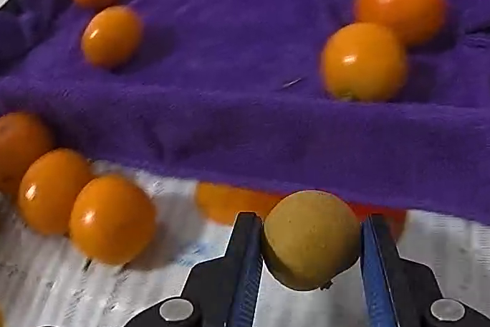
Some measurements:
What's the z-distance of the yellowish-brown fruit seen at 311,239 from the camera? Around 10.3 cm
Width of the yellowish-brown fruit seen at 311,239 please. Around 2.5 cm
